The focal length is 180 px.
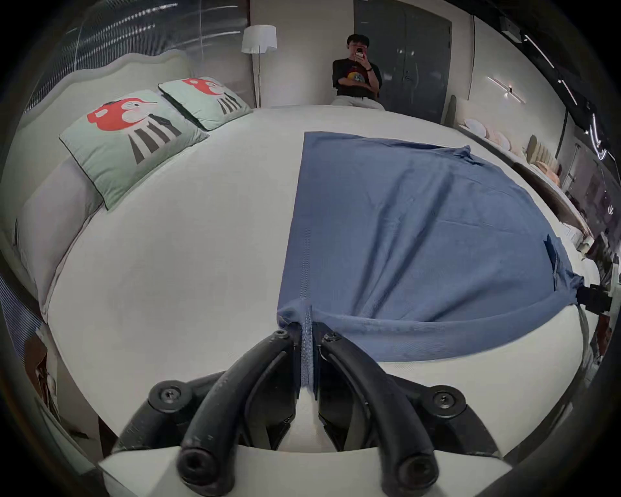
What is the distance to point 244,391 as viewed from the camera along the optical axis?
5.0cm

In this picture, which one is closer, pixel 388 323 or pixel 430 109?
pixel 388 323

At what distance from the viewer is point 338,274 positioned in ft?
0.50

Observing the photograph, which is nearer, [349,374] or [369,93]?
[349,374]

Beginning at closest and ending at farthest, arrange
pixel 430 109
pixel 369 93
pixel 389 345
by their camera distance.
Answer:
pixel 389 345
pixel 369 93
pixel 430 109

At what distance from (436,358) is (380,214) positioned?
15.4 centimetres

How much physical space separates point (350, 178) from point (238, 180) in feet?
0.55

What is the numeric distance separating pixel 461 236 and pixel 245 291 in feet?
0.79

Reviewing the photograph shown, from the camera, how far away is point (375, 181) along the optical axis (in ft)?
0.78

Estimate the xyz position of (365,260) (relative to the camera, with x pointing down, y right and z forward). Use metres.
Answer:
(0.011, 0.048, 0.158)

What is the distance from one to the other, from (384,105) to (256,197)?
284.6 cm

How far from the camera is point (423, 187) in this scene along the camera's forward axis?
0.755 ft

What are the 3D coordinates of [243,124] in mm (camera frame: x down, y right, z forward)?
(-478, -263, 578)

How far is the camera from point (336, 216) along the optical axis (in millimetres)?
195

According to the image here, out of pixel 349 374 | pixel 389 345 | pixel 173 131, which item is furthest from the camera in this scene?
pixel 173 131

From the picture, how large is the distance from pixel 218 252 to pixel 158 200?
210 millimetres

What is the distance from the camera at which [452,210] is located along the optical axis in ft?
0.66

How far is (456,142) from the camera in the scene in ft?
1.76

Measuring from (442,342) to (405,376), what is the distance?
4.1 cm

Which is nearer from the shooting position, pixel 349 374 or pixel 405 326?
pixel 349 374

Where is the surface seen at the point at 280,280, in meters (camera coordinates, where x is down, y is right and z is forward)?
(0.027, -0.025, 0.150)

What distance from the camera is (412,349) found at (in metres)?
0.11

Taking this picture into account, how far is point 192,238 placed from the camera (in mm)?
182
